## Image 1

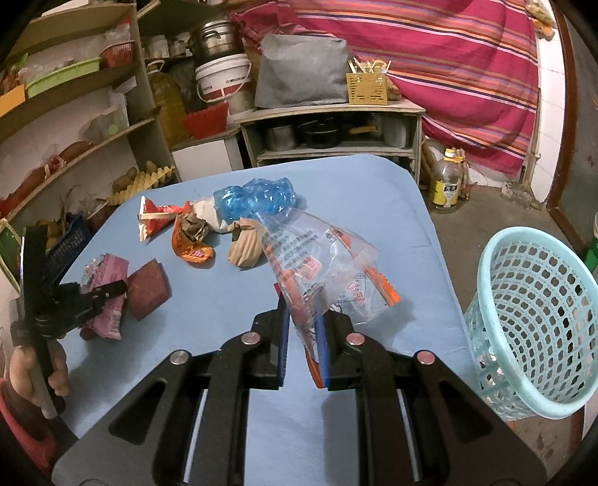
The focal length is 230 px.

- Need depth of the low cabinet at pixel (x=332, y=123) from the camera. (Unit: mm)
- 923 mm.
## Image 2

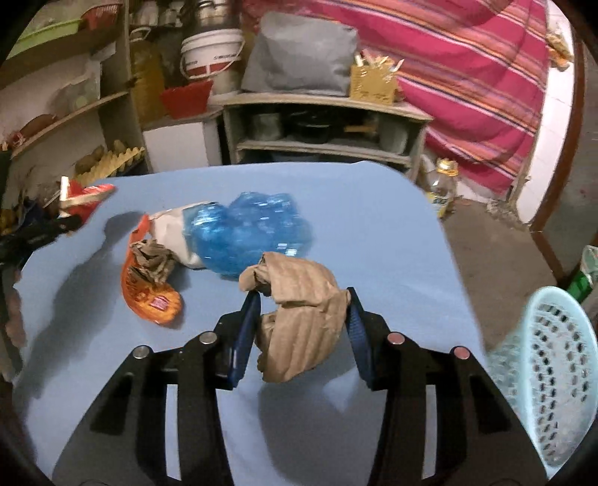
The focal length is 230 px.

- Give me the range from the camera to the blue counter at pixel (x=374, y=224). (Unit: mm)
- 263 mm.
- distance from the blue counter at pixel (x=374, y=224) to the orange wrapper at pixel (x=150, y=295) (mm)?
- 252 mm.
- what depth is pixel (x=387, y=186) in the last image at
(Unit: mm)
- 329 mm.
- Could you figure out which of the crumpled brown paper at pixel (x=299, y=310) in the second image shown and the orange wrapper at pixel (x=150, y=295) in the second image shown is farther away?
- The orange wrapper.
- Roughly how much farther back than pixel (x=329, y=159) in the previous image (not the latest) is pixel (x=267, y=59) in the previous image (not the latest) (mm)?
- 319 mm.
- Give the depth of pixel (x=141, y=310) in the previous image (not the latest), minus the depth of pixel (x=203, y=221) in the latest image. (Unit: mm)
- 36 mm.
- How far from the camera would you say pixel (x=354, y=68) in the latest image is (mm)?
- 612 mm.
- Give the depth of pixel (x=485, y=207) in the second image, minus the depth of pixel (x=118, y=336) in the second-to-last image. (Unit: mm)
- 1024 mm.
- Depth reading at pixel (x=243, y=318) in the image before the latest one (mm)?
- 212 mm.
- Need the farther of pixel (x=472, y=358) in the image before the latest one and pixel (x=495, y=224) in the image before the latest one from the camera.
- Pixel (x=495, y=224) in the image before the latest one.
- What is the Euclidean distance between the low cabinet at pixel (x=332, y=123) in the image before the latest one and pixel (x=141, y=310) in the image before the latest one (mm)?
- 979 mm.
